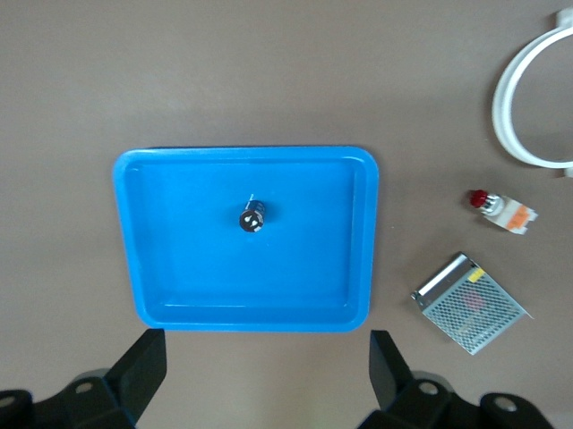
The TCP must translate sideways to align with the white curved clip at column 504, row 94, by two hundred seventy millimetres right.
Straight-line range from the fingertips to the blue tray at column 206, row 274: three hundred fifty-nine millimetres.
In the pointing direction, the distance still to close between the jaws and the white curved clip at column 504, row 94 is two hundred sixty-nine millimetres.
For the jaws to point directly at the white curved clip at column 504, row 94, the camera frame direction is up.
